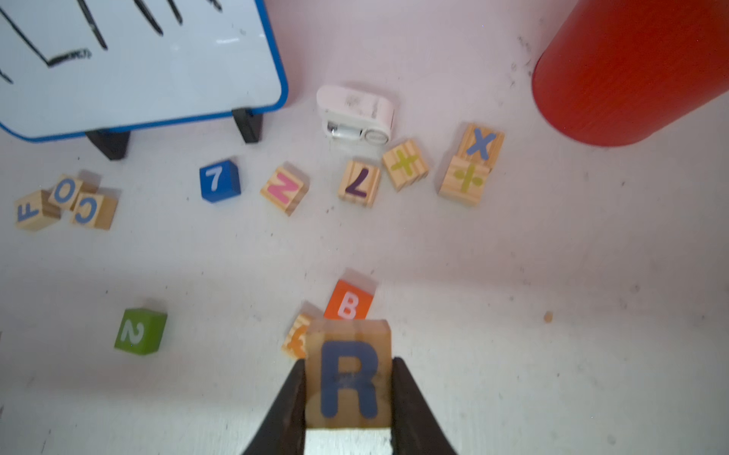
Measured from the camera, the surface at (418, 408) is 69 millimetres away.
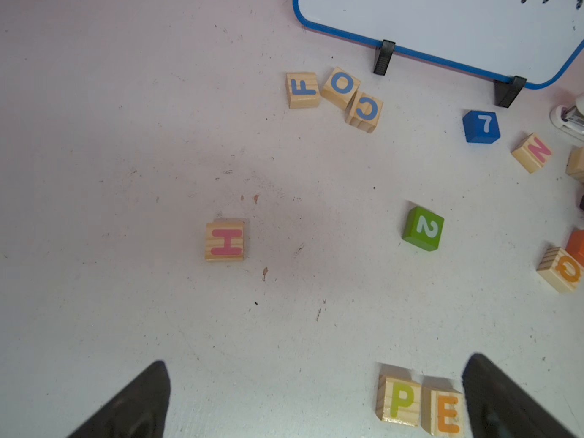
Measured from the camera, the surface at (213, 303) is 235 millimetres away.
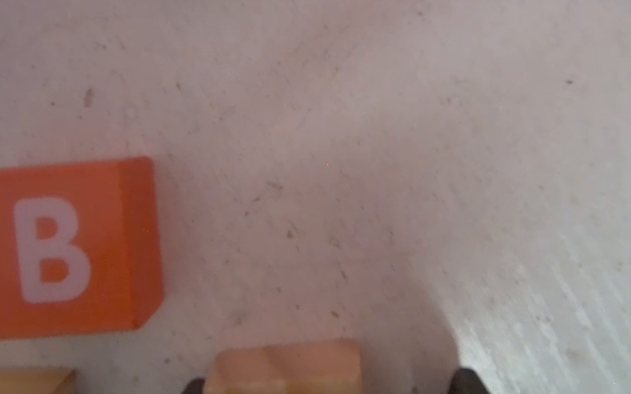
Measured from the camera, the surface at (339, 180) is 97 millimetres away.
